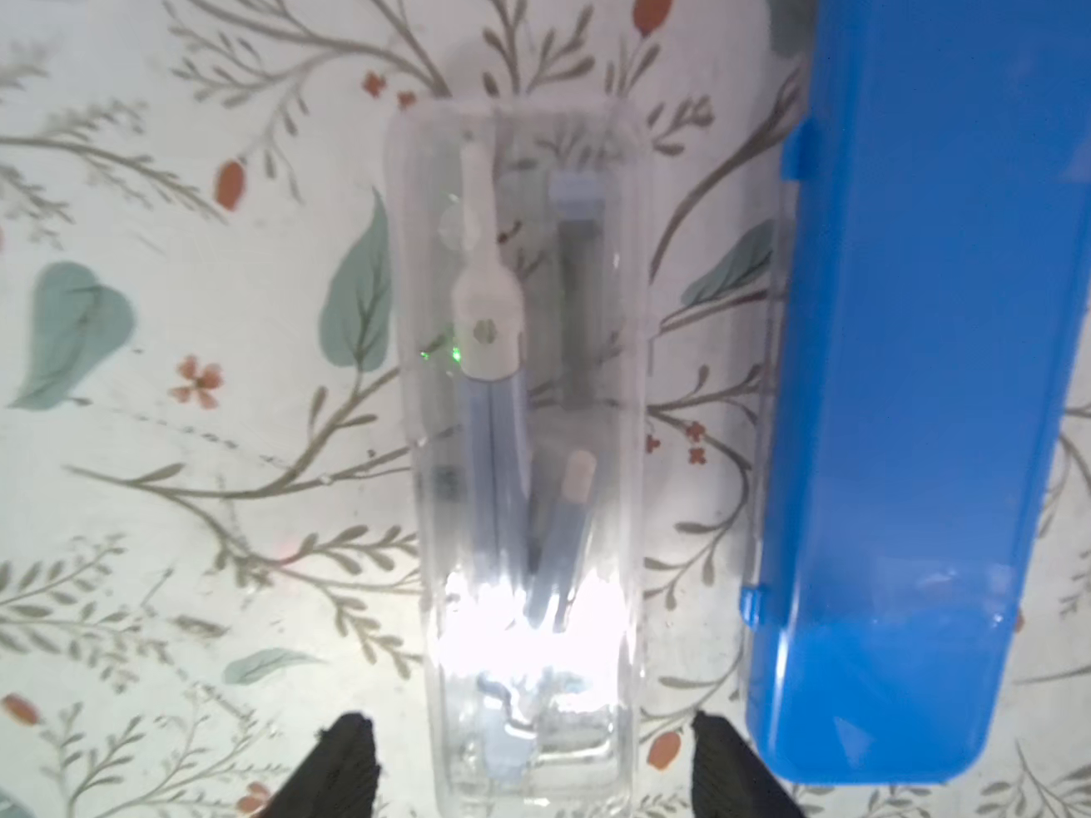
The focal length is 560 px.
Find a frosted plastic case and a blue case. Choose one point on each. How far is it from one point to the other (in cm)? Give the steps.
Frosted plastic case: pixel (514, 181), depth ≈ 10.8 cm
Blue case: pixel (952, 150), depth ≈ 9.4 cm
Difference across the image ≈ 7.5 cm
Depth difference = 10.8 - 9.4 = 1.4 cm
Total distance = sqrt(difference across the image^2 + depth difference^2) = sqrt(7.5^2 + 1.4^2) = 7.6 cm
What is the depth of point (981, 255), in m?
0.098
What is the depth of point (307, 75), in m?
0.104
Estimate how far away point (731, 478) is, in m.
0.125
